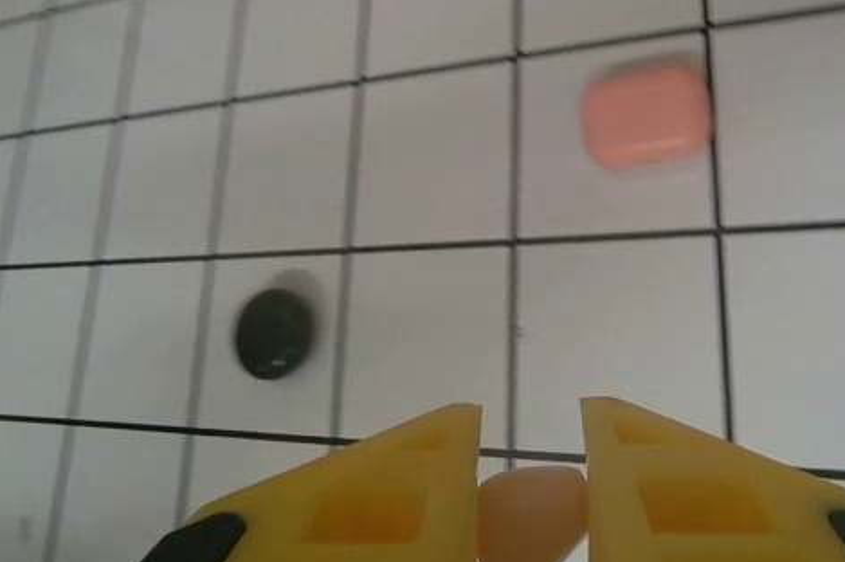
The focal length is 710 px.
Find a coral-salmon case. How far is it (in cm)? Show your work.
Position in the image: (647, 114)
Opposite edges: (582, 130), (709, 104)
Apparent span = √((709 − 582)² + (130 − 104)²) = 130 px
True span ≈ 5.9 cm
Depth = focal length × true span / apparent span = 710 × 5.9 / 130 = 32.2 cm
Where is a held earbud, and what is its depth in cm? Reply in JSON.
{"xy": [534, 517], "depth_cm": 9.4}
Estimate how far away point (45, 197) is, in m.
0.504
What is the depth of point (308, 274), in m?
0.400
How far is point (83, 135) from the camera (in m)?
0.503
